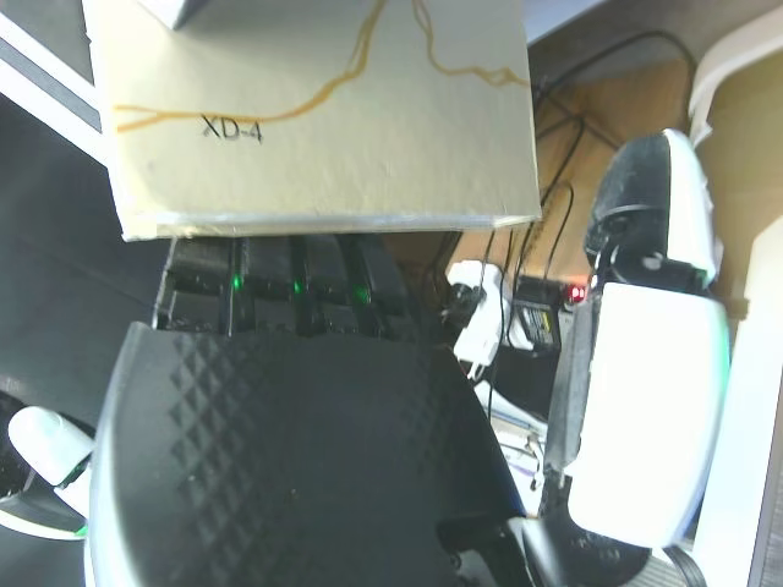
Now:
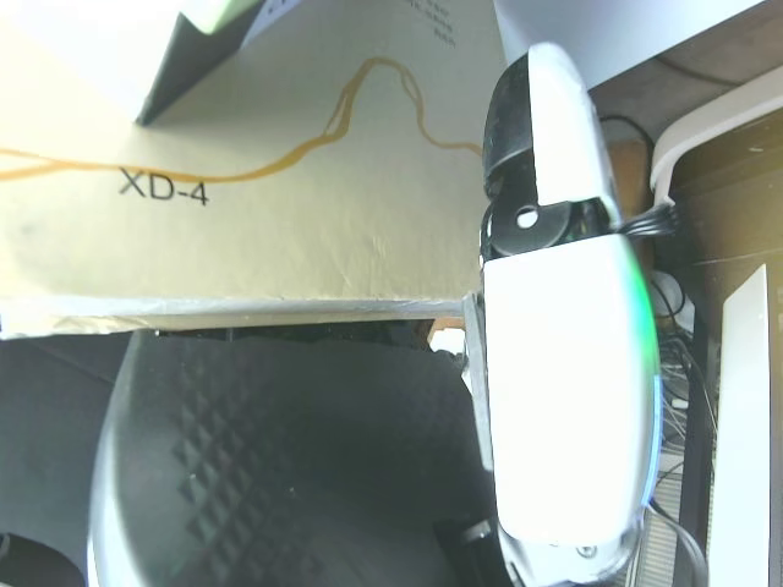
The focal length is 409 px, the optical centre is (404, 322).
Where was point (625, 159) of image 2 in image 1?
[663, 81]
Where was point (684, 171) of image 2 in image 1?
[726, 94]
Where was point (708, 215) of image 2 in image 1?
[747, 144]
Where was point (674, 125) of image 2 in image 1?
[721, 42]
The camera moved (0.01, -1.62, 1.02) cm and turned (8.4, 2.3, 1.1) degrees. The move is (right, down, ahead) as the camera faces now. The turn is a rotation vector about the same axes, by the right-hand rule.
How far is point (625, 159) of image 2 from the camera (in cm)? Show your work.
Same point in image 1: (663, 81)
Lens distortion: too large to triangulate
Estimated depth ≈ 76.3 cm
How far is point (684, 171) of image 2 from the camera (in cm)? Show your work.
Same point in image 1: (726, 94)
Lens distortion: too large to triangulate
Estimated depth ≈ 70.9 cm
